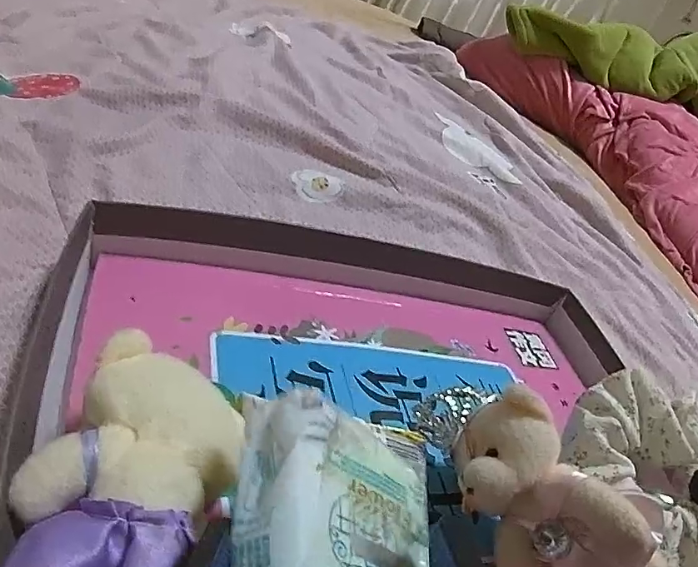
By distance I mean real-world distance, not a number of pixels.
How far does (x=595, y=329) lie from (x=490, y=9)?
2842 mm

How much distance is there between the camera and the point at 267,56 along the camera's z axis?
0.53m

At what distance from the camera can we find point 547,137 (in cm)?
89.9

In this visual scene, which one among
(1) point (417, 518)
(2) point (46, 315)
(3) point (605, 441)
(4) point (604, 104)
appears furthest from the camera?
(4) point (604, 104)

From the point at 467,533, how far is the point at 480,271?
224 mm

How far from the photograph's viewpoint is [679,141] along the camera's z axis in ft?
2.67

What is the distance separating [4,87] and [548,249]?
45.8 cm

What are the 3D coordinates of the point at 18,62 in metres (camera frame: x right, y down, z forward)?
(-0.276, -0.210, 0.348)

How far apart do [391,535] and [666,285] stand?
57.1 cm

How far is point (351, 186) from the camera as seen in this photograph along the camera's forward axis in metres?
0.36

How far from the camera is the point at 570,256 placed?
1.422 feet

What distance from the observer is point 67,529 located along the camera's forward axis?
9.6cm

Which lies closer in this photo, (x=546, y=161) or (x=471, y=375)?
(x=471, y=375)

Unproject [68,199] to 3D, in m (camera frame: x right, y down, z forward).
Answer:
(-0.151, -0.053, 0.250)

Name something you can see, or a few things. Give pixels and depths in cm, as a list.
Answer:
- pink bear (554, 524): 15.9 cm
- shallow box (321, 241): 27.0 cm
- cream bear (129, 474): 11.4 cm
- tissue pack (337, 558): 10.5 cm

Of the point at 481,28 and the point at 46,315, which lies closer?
the point at 46,315

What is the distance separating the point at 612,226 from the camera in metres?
0.56

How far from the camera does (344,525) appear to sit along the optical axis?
11.3 cm
